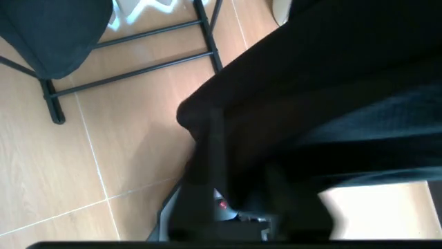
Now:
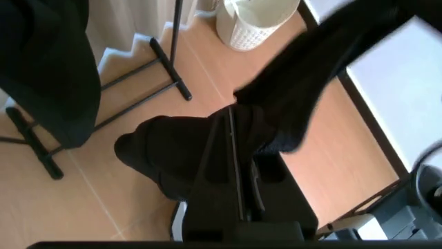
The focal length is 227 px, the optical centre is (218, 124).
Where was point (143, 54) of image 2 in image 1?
[184, 13]
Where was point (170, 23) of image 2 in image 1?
out of view
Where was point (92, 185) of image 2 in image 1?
[92, 140]
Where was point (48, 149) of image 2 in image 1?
[56, 89]
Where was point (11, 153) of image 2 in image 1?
[19, 83]
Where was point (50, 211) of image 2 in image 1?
[42, 154]
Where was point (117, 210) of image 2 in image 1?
[111, 174]
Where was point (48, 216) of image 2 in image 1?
[39, 159]
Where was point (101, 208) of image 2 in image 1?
[94, 167]
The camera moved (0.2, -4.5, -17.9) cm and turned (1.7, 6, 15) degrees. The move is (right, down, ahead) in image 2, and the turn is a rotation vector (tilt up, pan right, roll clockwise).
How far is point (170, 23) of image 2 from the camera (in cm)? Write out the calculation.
Same point in image 1: out of view, so can't triangulate
Depth ≈ 133.2 cm
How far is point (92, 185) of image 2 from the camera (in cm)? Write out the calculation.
Same point in image 1: (92, 140)
Lens distortion: small
Corrected for the turn = (92, 140) rotated by (-1.7, -6, -15) degrees = (69, 186)
Shift in x = 69 − 92 = -23 px
Pixels from centre = 69 − 218 = -149 px
Depth = (focal length × move right − pixels from centre × move ahead) / shift = (227 × 0.2 − (-149) × (-17.9)) / (-23) = (45.4 − 2667.1) / (-23) = -2621.7 / (-23) = 114.0 cm
